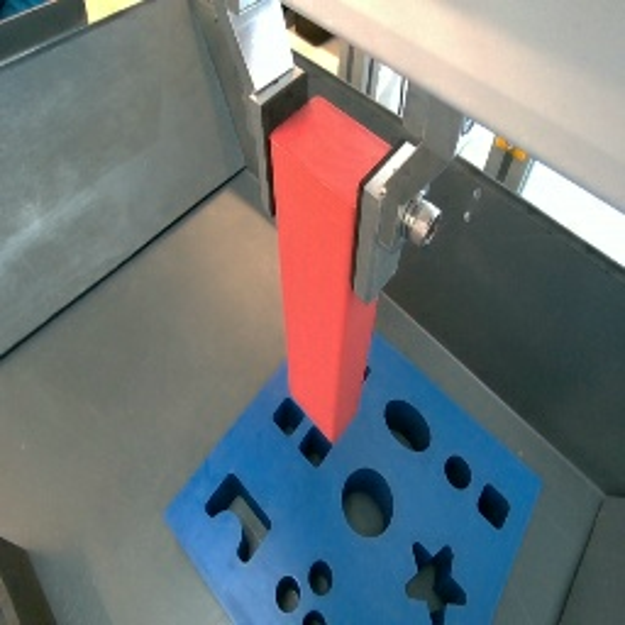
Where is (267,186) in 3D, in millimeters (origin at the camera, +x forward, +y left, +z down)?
(140, 14, -35)

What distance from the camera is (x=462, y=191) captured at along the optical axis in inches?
14.71

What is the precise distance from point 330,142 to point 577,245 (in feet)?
0.973

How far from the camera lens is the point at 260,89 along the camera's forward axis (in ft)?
0.406

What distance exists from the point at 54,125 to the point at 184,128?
15.7 centimetres

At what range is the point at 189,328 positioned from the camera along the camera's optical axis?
452mm

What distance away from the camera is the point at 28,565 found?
32.9cm

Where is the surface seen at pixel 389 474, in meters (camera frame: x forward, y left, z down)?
(0.326, -0.072, 0.105)

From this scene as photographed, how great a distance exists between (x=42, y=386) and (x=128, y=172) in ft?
0.737

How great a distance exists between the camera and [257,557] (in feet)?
0.970

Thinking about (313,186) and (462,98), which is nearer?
(462,98)

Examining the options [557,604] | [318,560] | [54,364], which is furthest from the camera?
[54,364]

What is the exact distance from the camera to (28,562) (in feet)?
1.085

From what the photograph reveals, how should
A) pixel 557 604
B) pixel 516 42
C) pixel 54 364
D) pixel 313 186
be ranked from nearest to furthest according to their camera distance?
1. pixel 516 42
2. pixel 313 186
3. pixel 557 604
4. pixel 54 364

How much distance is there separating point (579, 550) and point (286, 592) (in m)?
0.268

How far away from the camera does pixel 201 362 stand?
1.415 feet

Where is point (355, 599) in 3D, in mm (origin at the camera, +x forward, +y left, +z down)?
(284, -37, 162)

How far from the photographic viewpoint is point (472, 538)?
303mm

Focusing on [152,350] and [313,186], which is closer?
[313,186]

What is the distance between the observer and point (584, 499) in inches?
14.43

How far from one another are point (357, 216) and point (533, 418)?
14.63 inches

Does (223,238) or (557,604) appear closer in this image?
(557,604)

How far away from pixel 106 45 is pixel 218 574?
1.624 feet
